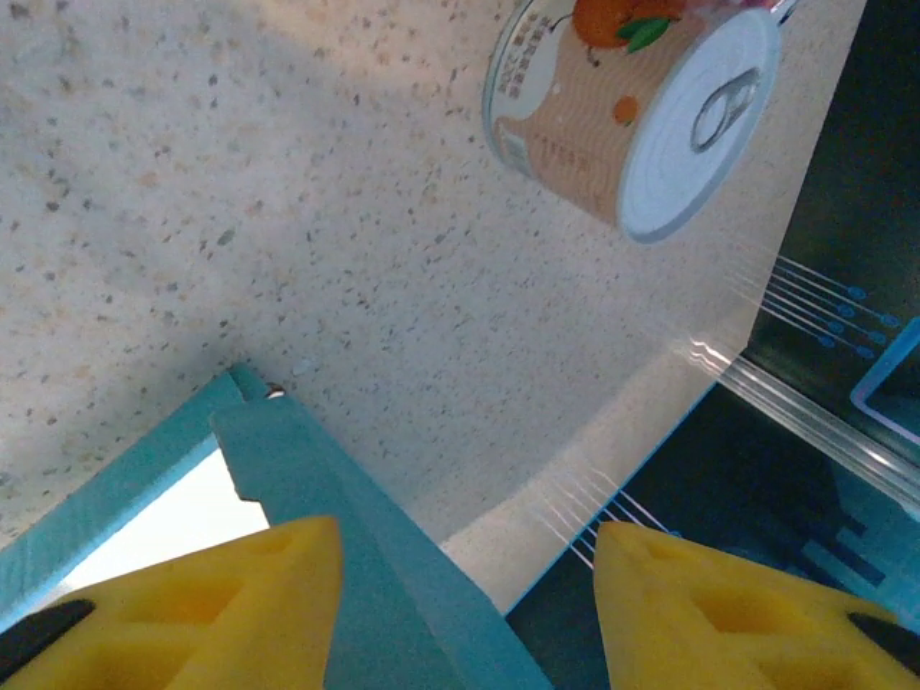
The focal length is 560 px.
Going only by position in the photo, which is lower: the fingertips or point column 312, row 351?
the fingertips
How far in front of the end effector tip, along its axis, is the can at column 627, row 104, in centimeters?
around 10.1cm
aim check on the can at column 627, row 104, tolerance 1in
no
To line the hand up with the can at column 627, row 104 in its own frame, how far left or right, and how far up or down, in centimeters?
right by 4.3cm, up by 6.2cm
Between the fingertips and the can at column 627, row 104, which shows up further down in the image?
the fingertips
